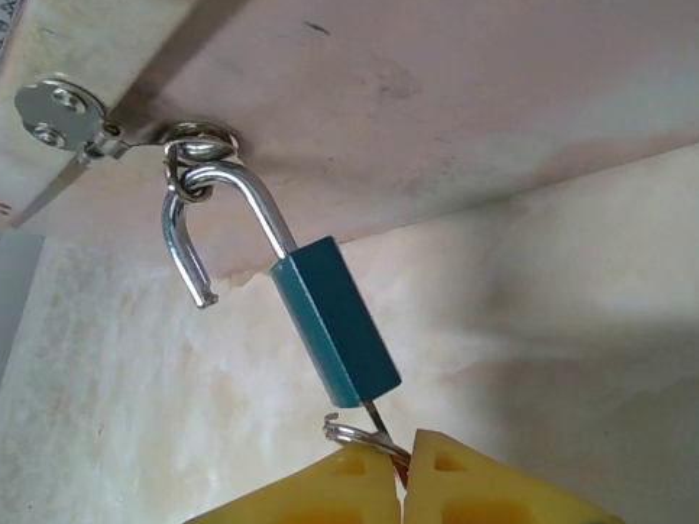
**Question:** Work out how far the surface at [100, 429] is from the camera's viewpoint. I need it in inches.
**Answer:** 11.6

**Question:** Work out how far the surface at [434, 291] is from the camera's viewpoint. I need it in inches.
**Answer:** 4.9

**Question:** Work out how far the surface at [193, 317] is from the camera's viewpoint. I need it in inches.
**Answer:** 9.2

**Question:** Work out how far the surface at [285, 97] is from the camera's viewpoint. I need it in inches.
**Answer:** 3.2

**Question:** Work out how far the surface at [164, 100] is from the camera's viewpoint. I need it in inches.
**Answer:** 3.4

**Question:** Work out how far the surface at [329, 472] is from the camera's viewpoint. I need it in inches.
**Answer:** 3.1

